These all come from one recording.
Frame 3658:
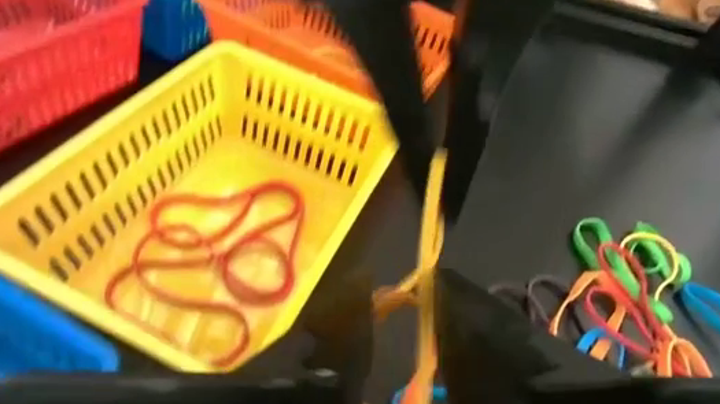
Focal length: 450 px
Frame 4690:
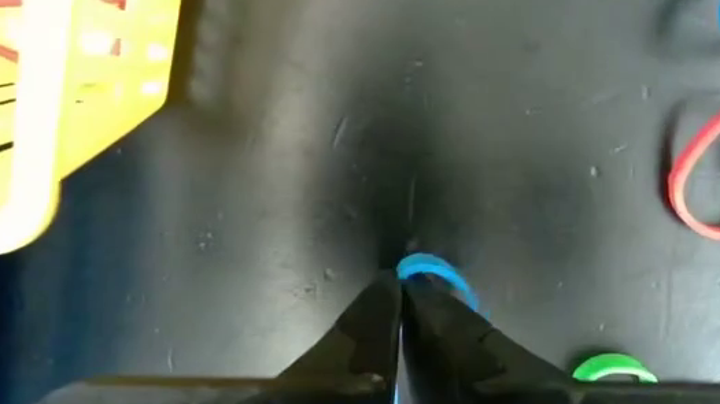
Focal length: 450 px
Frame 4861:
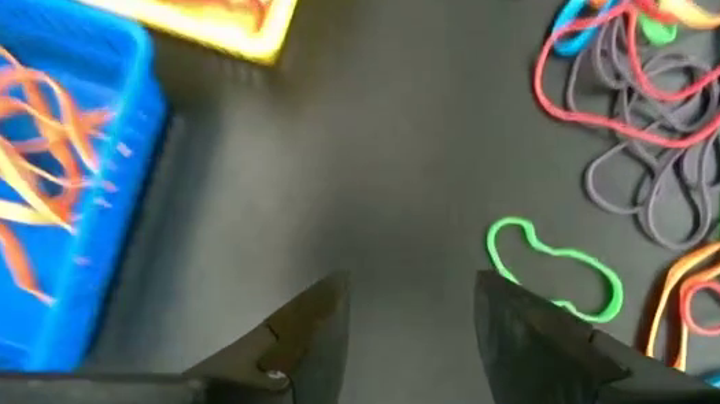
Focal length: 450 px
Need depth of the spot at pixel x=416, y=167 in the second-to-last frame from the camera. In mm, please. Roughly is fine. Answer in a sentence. The spot at pixel x=416, y=167 in the second-to-last frame sits 109 mm from the camera.
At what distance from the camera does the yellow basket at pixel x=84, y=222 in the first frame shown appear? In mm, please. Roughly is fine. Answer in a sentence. Relative to the camera, the yellow basket at pixel x=84, y=222 in the first frame shown sits at a depth of 190 mm.
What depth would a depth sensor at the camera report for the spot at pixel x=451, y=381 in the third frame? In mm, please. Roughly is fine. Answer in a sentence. Seen from the camera, the spot at pixel x=451, y=381 in the third frame lies at a depth of 206 mm.
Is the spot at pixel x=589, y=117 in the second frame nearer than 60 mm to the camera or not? No
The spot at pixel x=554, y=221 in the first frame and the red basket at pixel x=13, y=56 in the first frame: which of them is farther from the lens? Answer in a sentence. Between the spot at pixel x=554, y=221 in the first frame and the red basket at pixel x=13, y=56 in the first frame, the more distant from the lens is the spot at pixel x=554, y=221 in the first frame.
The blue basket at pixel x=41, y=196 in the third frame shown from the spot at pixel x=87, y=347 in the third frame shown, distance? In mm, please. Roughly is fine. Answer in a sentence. The vector from the blue basket at pixel x=41, y=196 in the third frame shown to the spot at pixel x=87, y=347 in the third frame shown has a length of 67 mm.
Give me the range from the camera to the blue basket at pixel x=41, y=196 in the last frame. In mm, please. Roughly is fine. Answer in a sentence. The blue basket at pixel x=41, y=196 in the last frame sits 174 mm from the camera.
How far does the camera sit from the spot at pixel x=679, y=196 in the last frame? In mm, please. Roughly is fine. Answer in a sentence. The scene depth at the spot at pixel x=679, y=196 in the last frame is 217 mm.
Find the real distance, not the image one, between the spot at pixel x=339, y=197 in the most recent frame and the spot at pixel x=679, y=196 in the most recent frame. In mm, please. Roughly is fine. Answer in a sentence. The distance from the spot at pixel x=339, y=197 in the most recent frame to the spot at pixel x=679, y=196 in the most recent frame is 168 mm.
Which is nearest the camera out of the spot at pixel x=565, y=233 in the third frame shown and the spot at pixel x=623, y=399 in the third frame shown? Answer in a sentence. In the comparison between the spot at pixel x=565, y=233 in the third frame shown and the spot at pixel x=623, y=399 in the third frame shown, the closer to the camera is the spot at pixel x=623, y=399 in the third frame shown.
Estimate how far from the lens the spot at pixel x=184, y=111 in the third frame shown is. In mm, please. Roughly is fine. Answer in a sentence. The camera sees the spot at pixel x=184, y=111 in the third frame shown at a depth of 199 mm.
